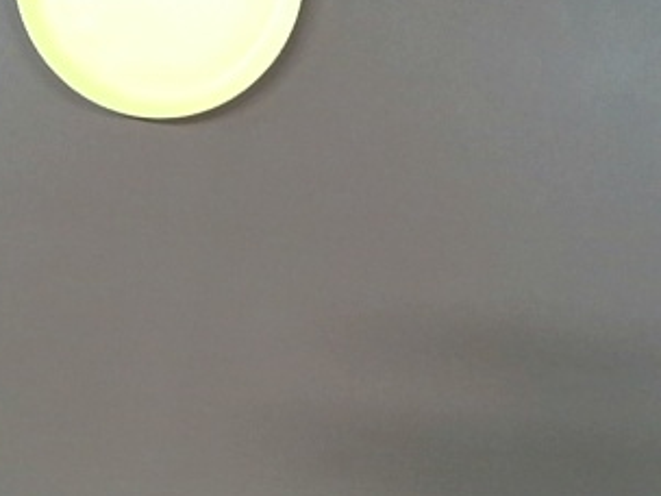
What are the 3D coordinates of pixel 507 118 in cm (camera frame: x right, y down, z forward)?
(11.6, -8.6, 58.1)

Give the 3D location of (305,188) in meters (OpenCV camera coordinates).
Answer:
(-0.018, -0.041, 0.576)

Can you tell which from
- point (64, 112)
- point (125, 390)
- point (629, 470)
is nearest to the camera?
point (64, 112)

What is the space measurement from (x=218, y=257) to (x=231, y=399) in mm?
104

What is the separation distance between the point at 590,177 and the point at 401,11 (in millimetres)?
170

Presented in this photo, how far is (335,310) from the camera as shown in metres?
0.595

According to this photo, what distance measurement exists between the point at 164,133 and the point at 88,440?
22.9 cm

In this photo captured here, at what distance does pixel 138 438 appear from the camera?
1.964ft

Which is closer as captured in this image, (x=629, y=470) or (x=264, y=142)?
(x=264, y=142)

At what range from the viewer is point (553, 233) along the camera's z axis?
1.969 feet

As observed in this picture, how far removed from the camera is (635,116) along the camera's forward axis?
1.936ft

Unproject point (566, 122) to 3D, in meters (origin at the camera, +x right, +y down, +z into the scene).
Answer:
(0.155, -0.083, 0.586)

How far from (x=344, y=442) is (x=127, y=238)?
0.215 m

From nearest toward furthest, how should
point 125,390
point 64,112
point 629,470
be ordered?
point 64,112, point 125,390, point 629,470

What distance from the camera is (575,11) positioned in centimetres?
57.2

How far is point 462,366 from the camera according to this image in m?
0.612

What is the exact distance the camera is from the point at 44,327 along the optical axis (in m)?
0.576

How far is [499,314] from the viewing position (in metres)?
0.607

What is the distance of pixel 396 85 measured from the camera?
1.868 feet

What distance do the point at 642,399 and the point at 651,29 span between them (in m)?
0.256

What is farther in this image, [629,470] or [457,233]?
[629,470]

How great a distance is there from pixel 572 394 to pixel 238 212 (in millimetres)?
272

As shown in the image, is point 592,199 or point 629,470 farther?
point 629,470
